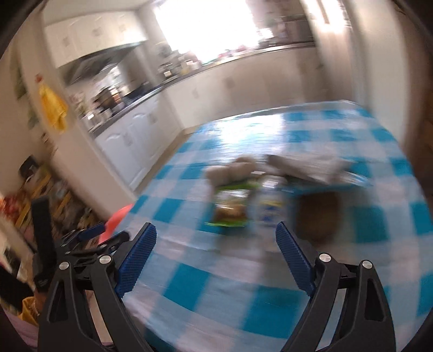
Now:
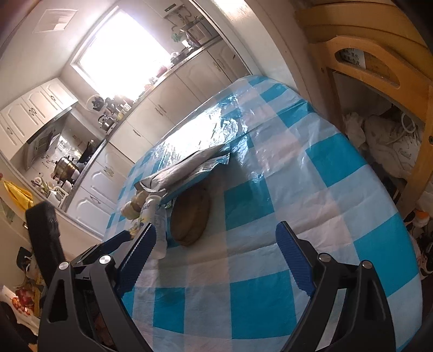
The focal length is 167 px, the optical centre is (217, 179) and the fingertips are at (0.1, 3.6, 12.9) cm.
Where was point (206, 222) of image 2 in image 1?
[336, 229]
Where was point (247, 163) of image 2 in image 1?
[368, 191]
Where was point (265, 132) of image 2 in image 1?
[380, 171]
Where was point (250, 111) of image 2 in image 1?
[362, 141]
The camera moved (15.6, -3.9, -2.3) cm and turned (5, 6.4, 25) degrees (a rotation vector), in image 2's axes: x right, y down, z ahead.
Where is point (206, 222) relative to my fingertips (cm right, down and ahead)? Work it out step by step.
Same point in image 1: (336, 229)
Lens distortion: too large to triangulate
Depth by eye ≈ 19.7 cm
Right of the camera ≈ -1.4 cm
Down from the camera ≈ 5.2 cm
From the fingertips = (right, down, depth) - fingertips = (-1.4, 5.2, 19.7) - (0.1, 3.6, 12.9) = (-1.5, 1.6, 6.8) cm
Would closing now pinch that exact spot? no
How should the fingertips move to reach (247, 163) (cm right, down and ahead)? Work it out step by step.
Same point in image 1: (368, 191)
Lens distortion: too large to triangulate
Depth by eye ≈ 22.1 cm
Right of the camera = (x - centre x) × depth / focal length = (247 - 217) × 22.1 / 167 = 4.0 cm
Down from the camera = (y - centre y) × depth / focal length = (163 - 179) × 22.1 / 167 = -2.1 cm
From the fingertips = (right, down, depth) - fingertips = (4.0, -2.1, 22.1) - (0.1, 3.6, 12.9) = (3.9, -5.7, 9.2) cm
Would closing now pinch that exact spot? no
